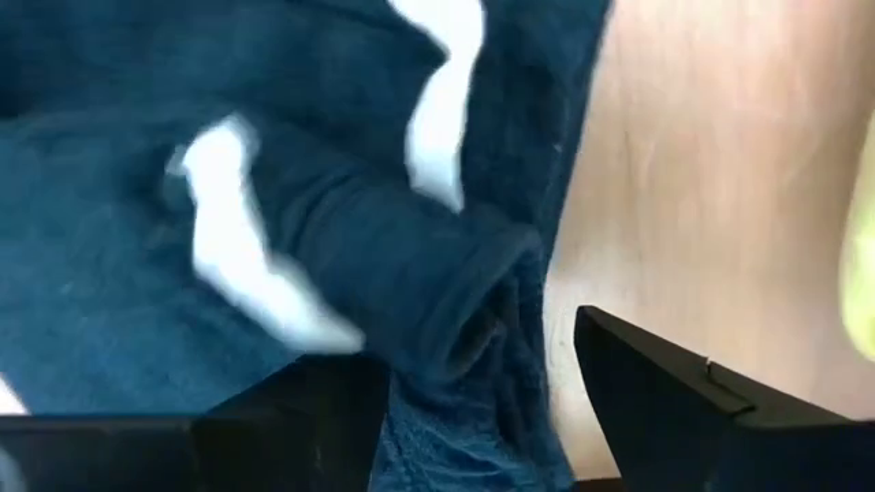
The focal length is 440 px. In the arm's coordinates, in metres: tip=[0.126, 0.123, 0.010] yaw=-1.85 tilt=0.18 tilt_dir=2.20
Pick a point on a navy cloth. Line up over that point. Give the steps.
Navy cloth: pixel (126, 340)
Going straight down, the gripper lands at: (480, 322)
Error right in the image ~ -0.087 m
Error up in the image ~ -0.004 m
Image right, in the arm's axes = (cos(yaw), sin(yaw)) = (cos(-1.85), sin(-1.85)) = (-0.276, -0.961)
Image up, in the arm's axes = (-sin(yaw), cos(yaw)) = (0.961, -0.276)
Move = error right * image right + error up * image up = -0.087 * (-0.276, -0.961) + (-0.004) * (0.961, -0.276) = (0.020, 0.085) m
New position = tip + move = (0.126, 0.123) + (0.020, 0.085) = (0.146, 0.208) m
Length of the move = sqrt(0.020**2 + 0.085**2) = 0.087 m
Lined up before moving (within 0.02 m)? 0.087 >= 0.02, so no
